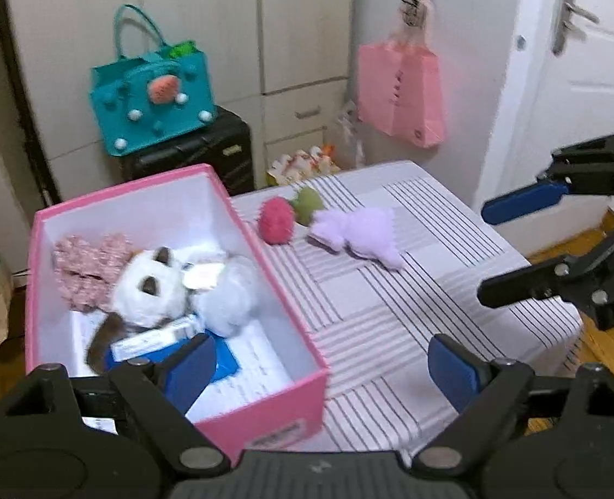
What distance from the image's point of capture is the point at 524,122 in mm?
929

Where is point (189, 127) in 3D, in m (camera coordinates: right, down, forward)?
(-0.301, -0.310, 0.979)

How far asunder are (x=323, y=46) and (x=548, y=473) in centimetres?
139.5

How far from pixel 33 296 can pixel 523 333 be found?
488 millimetres

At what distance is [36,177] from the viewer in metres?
1.17

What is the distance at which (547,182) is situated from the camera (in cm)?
21.6

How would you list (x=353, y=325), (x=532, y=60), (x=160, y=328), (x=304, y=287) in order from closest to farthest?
(x=160, y=328), (x=353, y=325), (x=304, y=287), (x=532, y=60)

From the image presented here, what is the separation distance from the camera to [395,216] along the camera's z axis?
21.65 inches

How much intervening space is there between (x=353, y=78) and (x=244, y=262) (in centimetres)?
118.8

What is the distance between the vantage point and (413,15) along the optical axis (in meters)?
0.95

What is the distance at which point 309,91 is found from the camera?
1337 millimetres

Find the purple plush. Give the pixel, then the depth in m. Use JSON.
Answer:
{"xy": [363, 236], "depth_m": 0.475}

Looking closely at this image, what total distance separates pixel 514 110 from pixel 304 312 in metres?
0.82

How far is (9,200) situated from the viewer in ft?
3.40

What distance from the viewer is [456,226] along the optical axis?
53.7 centimetres

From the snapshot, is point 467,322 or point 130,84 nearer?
point 467,322

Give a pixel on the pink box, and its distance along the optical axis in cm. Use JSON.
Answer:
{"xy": [284, 405], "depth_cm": 25.0}

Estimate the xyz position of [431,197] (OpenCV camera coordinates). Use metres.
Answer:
(0.186, -0.077, 0.587)

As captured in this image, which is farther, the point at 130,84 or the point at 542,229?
the point at 542,229
